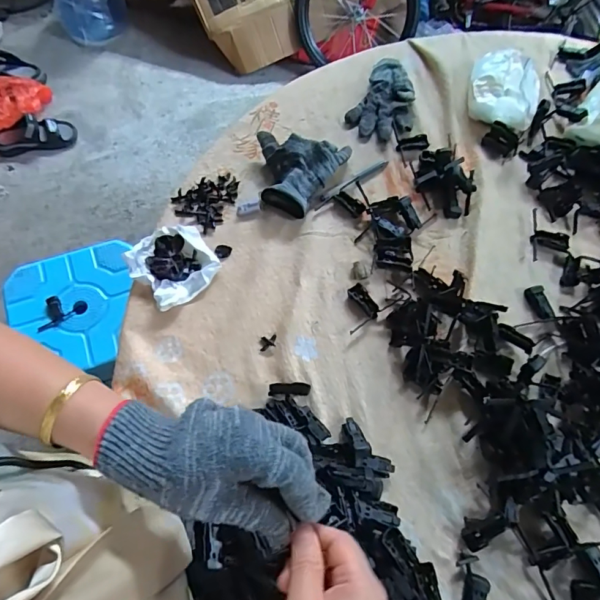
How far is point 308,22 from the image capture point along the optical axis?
72.98 inches

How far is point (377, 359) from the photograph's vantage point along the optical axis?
536mm

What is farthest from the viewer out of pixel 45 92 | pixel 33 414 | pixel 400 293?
pixel 45 92

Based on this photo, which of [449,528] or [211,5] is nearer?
[449,528]

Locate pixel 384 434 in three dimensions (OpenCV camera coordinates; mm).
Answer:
(95, 151, 501)

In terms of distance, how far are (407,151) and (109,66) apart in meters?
1.857

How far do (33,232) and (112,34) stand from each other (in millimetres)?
1137

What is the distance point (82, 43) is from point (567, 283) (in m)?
2.351

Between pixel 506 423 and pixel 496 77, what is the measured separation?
0.539 meters

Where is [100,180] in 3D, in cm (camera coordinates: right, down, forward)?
(-76.4, -45.5, 170.7)

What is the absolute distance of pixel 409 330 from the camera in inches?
21.22

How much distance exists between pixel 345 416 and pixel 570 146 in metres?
0.539

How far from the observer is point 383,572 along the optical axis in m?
0.419

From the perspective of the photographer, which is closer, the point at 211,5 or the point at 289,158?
the point at 289,158

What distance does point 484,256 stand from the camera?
2.012 ft

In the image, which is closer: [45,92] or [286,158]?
[286,158]

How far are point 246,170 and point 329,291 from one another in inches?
9.10

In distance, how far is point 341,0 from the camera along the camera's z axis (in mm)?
1857

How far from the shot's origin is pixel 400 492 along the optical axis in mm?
475

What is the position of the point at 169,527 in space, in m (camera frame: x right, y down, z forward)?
(-0.108, 0.188, 0.369)

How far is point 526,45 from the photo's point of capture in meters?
0.814

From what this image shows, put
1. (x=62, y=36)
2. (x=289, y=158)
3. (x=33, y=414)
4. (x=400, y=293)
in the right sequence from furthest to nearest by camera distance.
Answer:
(x=62, y=36) > (x=289, y=158) > (x=400, y=293) > (x=33, y=414)

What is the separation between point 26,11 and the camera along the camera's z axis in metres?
2.147
